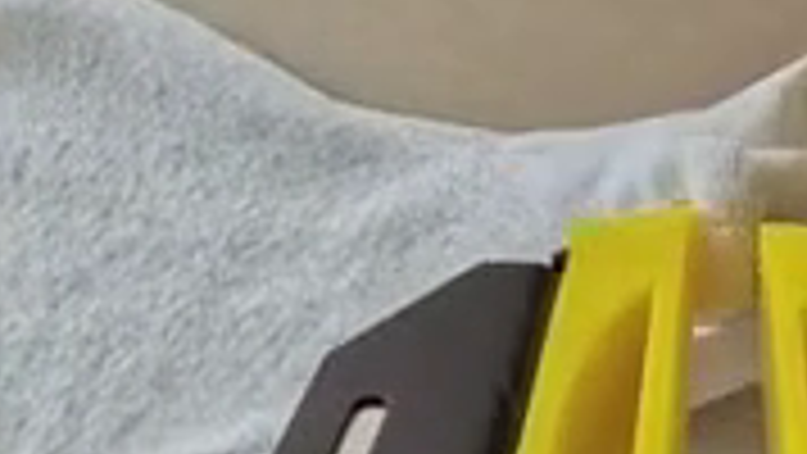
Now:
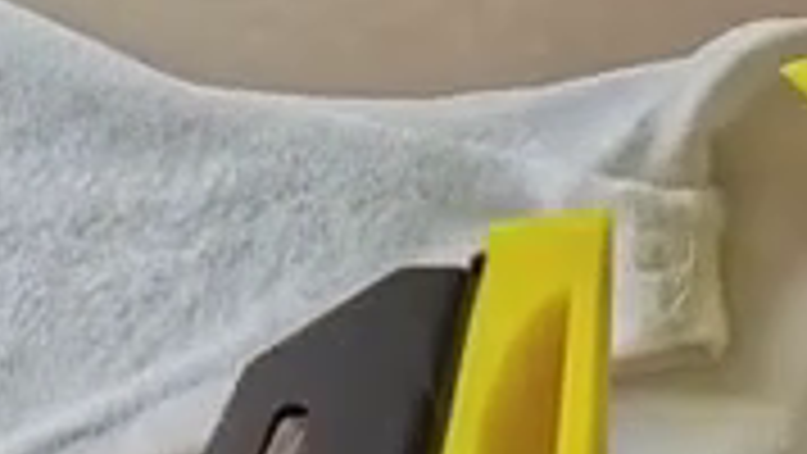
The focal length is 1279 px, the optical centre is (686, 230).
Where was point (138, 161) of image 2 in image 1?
[299, 189]
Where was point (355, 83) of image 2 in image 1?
[530, 110]
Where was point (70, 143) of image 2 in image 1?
[242, 154]
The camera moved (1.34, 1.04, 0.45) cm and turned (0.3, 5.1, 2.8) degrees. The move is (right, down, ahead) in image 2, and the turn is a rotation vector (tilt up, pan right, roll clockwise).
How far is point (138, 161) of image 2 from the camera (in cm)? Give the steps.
Same point in image 1: (299, 189)
Lens distortion: too large to triangulate
Depth by eye ≈ 30.3 cm
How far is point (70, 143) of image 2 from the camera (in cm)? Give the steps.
Same point in image 1: (242, 154)
Lens distortion: too large to triangulate
Depth by eye ≈ 30.9 cm
